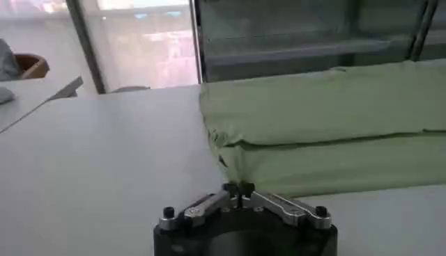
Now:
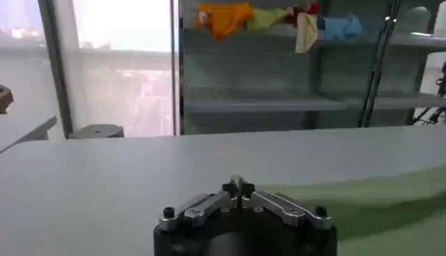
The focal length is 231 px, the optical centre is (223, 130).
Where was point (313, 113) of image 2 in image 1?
[348, 58]
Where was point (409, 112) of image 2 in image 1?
out of view
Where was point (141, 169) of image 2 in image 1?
[156, 117]
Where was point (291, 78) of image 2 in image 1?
[323, 19]
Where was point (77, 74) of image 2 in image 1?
[100, 38]
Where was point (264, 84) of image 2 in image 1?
[292, 29]
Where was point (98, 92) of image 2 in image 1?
[123, 54]
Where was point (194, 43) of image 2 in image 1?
out of view
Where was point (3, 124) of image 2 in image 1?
[37, 87]
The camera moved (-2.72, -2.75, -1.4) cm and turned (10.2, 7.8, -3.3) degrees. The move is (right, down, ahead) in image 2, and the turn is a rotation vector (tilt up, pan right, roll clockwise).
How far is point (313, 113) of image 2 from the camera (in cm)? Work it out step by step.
Match in image 1: (348, 58)
Lens distortion: small
Without the rotation = (348, 58) rotated by (-10.2, -7.8, 3.3) degrees = (309, 110)
Parallax in x = 309 − 313 = -4 px, too small to triangulate
Depth ≈ 160.0 cm
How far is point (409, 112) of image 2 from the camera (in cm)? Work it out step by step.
Match in image 1: out of view, so can't triangulate
Depth ≈ 182.5 cm
